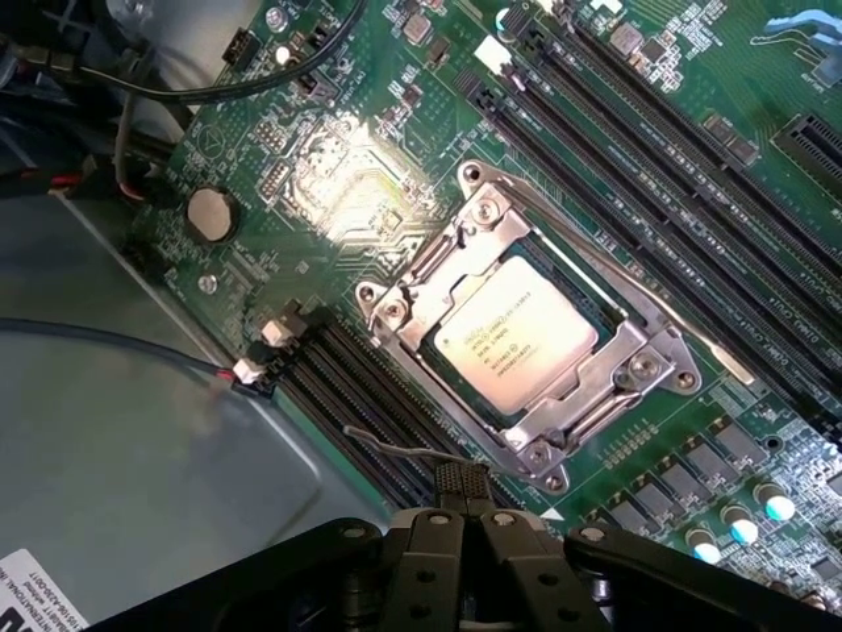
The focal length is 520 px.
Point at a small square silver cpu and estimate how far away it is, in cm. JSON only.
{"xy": [519, 335], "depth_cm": 16.6}
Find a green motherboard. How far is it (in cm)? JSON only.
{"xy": [337, 170], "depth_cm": 18.3}
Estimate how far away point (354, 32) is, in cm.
17.1
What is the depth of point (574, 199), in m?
0.159
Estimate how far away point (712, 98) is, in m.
0.144
